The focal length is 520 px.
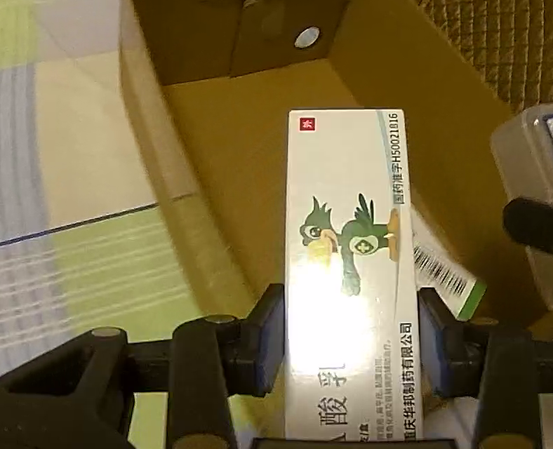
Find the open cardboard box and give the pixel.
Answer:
[147,118]

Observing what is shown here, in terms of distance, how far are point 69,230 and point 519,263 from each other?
322 millimetres

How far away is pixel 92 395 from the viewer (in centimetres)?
7.8

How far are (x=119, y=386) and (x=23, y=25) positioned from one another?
478mm

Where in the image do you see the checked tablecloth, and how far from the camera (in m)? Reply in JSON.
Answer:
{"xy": [35, 118], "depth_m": 0.400}

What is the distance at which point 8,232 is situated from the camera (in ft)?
1.14

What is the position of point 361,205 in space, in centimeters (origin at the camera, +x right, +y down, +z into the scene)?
(2.5, -0.6, 15.3)

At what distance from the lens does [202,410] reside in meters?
0.08

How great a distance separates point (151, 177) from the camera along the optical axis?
380 mm

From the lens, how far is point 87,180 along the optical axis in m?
0.38

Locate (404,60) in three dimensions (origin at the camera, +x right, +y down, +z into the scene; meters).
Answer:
(0.102, -0.132, 0.400)

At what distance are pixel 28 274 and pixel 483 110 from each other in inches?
13.22

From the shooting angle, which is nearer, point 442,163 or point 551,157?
point 551,157

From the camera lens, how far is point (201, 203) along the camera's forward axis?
241 mm

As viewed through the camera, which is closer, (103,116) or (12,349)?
(12,349)

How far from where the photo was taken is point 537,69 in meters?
0.71

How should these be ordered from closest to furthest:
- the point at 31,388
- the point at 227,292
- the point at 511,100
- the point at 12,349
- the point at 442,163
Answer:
the point at 31,388
the point at 227,292
the point at 12,349
the point at 442,163
the point at 511,100

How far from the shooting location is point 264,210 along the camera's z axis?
40.1 cm

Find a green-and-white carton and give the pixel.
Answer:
(445, 276)

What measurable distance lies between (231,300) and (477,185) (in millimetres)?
217
